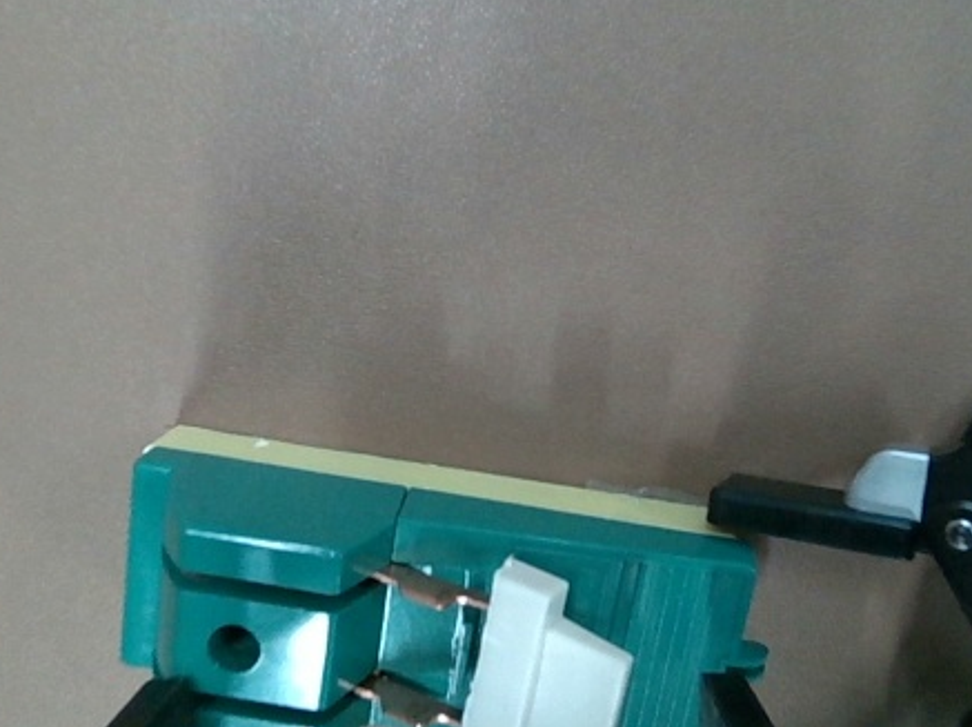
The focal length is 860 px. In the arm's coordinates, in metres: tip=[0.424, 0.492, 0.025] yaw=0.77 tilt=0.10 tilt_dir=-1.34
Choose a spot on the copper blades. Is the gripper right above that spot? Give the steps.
Copper blades: pixel (421, 590)
Going straight down, the gripper lands at: (449, 690)
Offset right in the picture ≈ -0.003 m
Offset up in the picture ≈ 0.026 m
Picture right, in the arm's axes = (cos(yaw), sin(yaw)) = (cos(0.77), sin(0.77)) = (0.718, 0.696)
Picture up, in the arm's axes = (-sin(yaw), cos(yaw)) = (-0.696, 0.718)
Move = offset right × picture right + offset up × picture up = -0.003 × (0.718, 0.696) + 0.026 × (-0.696, 0.718) = (-0.020, 0.017) m
Goal = tip + move = (0.424, 0.492) + (-0.020, 0.017) = (0.404, 0.509) m
Distance to move = √((-0.020)² + 0.017²) = 0.026 m
Lined up (within 0.02 m)? 0.026 ≥ 0.02, so no
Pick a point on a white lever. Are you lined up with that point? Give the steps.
White lever: pixel (532, 710)
Going straight down, the gripper lands at: (449, 690)
Offset right in the picture ≈ 0.017 m
Offset up in the picture ≈ 0.009 m, ignoring height (the point only appears below the landing spot because of the viewpoint)
Picture right, in the arm's axes = (cos(yaw), sin(yaw)) = (cos(0.77), sin(0.77)) = (0.718, 0.696)
Picture up, in the arm's axes = (-sin(yaw), cos(yaw)) = (-0.696, 0.718)
Move = offset right × picture right + offset up × picture up = 0.017 × (0.718, 0.696) + 0.009 × (-0.696, 0.718) = (0.006, 0.018) m
Goal = tip + move = (0.424, 0.492) + (0.006, 0.018) = (0.430, 0.510) m
Distance to move = √(0.006² + 0.018²) = 0.019 m
Lined up (within 0.02 m)? 0.019 < 0.02, so yes
